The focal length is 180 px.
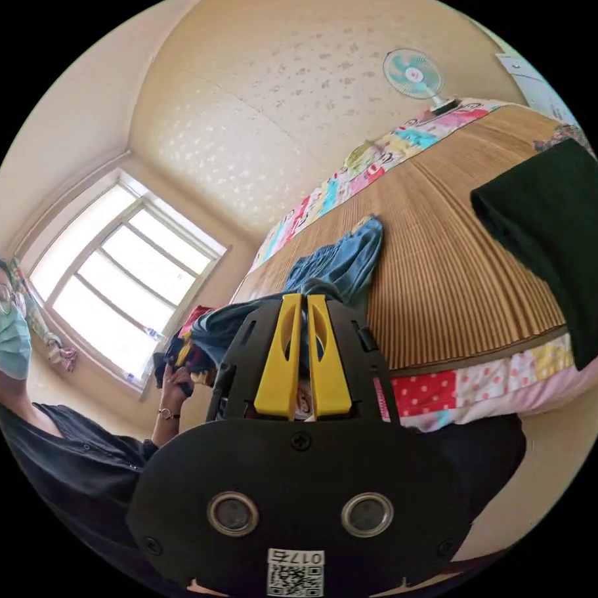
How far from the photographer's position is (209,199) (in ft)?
6.13

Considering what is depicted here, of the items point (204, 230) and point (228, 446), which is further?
point (204, 230)

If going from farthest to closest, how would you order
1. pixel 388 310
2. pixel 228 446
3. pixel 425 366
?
1. pixel 388 310
2. pixel 425 366
3. pixel 228 446

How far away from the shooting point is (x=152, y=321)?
1.51 metres

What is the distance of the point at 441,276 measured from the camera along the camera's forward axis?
0.815 ft

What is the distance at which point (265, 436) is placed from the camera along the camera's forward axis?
0.04 meters

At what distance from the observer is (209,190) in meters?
1.77

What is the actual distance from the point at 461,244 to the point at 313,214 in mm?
985

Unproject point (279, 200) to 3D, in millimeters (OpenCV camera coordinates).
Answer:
(-196, -998, 1706)

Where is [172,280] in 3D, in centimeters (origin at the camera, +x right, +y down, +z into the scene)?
(-140.3, -20.3, 174.9)

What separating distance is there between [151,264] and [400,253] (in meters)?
2.26

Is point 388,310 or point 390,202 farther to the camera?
point 390,202

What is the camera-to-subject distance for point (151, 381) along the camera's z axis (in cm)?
122.5

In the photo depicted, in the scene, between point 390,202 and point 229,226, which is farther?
point 229,226

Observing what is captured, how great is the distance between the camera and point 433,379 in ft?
0.62

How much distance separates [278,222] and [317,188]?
1.977ft

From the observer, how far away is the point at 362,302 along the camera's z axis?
36.1cm

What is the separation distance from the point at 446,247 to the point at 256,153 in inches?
69.72

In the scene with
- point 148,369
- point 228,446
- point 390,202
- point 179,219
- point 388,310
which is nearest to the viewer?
point 228,446

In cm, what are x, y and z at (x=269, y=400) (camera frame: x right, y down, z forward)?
(-1.1, 3.7, 6.1)

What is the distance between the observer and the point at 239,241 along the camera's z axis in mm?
2173

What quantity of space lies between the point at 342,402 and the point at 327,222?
883 mm

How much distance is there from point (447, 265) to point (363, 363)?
0.30m
